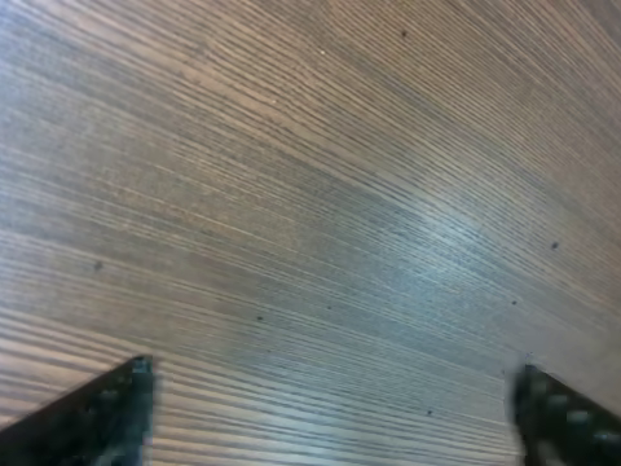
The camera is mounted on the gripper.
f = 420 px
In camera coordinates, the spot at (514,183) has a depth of 10 inches.
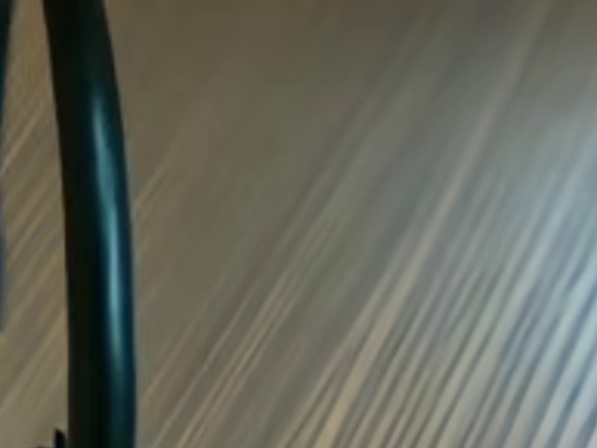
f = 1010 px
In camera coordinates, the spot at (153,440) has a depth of 12 inches.
